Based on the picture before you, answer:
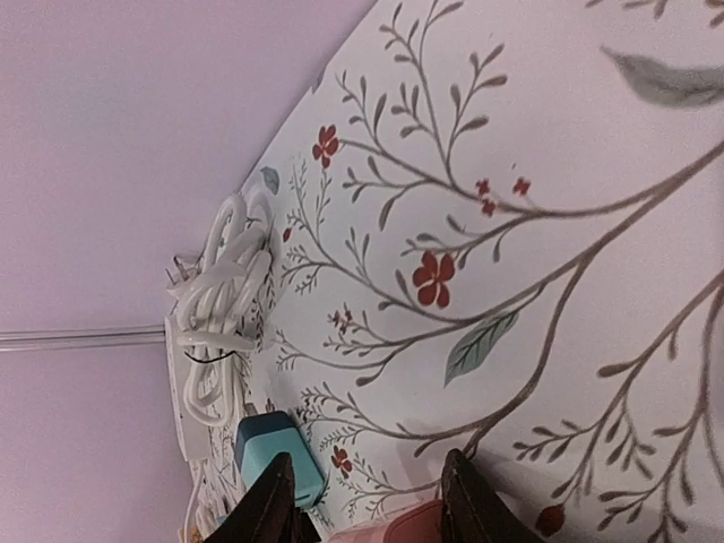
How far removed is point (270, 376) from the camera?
0.661ft

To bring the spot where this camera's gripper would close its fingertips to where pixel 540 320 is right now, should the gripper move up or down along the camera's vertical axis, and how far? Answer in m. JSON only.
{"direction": "up", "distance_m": 0.042}

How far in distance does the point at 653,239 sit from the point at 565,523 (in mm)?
64

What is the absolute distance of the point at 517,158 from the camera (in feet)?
0.257

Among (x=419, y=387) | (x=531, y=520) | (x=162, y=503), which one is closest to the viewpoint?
(x=531, y=520)

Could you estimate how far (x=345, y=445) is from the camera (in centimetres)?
14.0

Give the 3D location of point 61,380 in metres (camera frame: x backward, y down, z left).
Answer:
(-0.528, 0.202, 0.545)

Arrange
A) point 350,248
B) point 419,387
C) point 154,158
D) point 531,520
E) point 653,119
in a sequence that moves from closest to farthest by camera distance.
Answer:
1. point 653,119
2. point 531,520
3. point 419,387
4. point 350,248
5. point 154,158

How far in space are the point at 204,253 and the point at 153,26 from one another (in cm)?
25.5

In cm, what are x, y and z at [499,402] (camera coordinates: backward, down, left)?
(-8.4, 3.1, -3.2)

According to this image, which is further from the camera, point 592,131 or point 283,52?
point 283,52

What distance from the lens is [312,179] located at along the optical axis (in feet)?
0.508

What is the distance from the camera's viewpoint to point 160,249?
1.005 feet

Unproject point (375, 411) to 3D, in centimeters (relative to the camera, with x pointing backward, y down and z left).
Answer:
(-12.4, 4.8, -0.4)

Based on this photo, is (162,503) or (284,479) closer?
(284,479)

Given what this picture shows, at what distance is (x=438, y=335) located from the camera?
100 mm

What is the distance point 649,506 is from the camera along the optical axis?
5.1 centimetres

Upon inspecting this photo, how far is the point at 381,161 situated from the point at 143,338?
2.223 ft

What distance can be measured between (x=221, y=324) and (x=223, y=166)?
93 millimetres

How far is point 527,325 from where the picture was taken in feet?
0.254

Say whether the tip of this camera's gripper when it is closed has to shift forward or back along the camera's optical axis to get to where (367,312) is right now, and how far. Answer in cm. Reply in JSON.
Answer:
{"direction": "forward", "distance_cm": 3.3}

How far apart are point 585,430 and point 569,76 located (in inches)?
2.86

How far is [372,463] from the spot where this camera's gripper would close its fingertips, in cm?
3.6

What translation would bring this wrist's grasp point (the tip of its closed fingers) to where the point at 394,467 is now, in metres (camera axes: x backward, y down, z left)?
(-0.022, 0.013, -0.009)

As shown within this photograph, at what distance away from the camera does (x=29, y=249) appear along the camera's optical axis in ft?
0.770

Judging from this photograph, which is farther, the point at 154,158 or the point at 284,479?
the point at 154,158

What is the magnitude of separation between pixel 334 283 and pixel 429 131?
6.7cm
